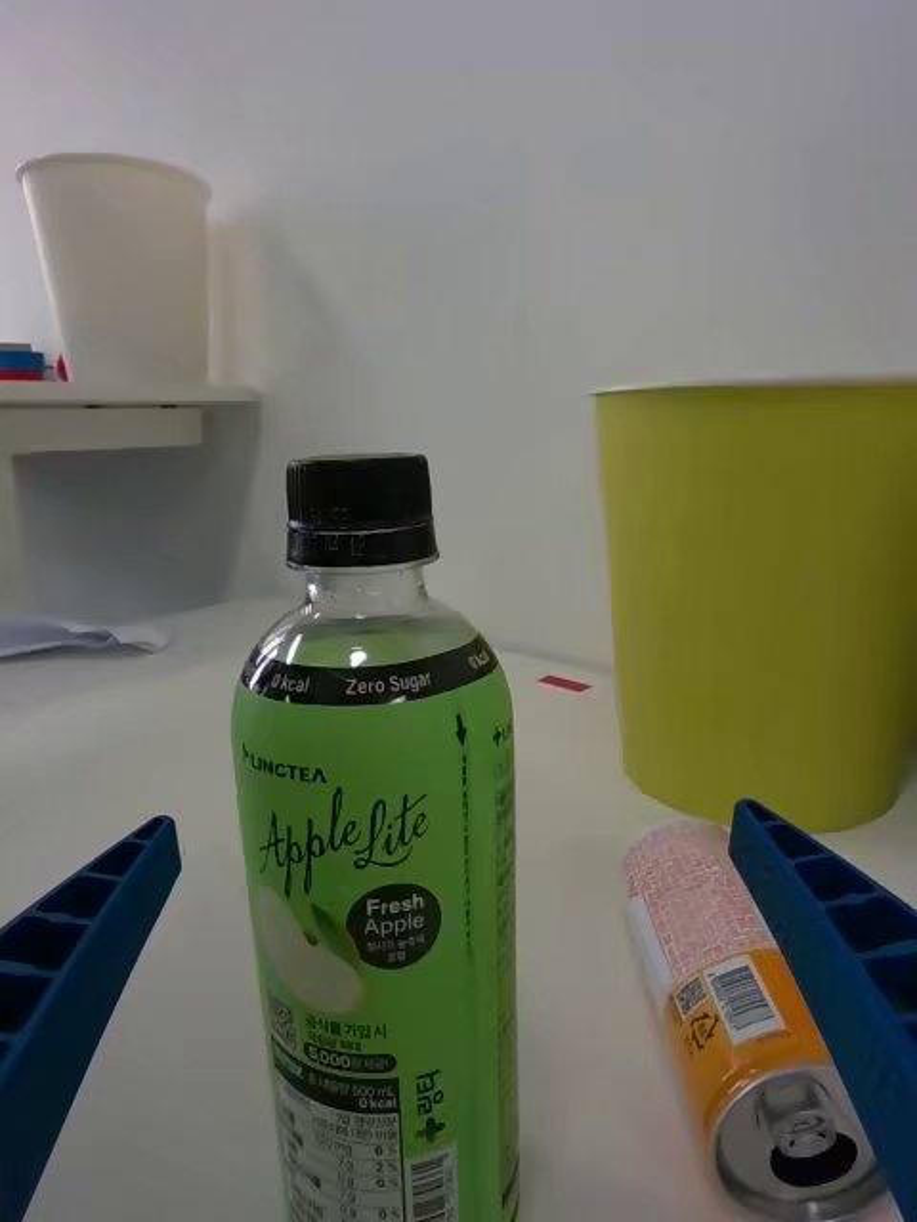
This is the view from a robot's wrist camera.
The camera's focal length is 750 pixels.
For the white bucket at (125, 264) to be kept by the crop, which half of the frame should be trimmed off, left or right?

right

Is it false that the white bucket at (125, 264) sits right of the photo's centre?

yes

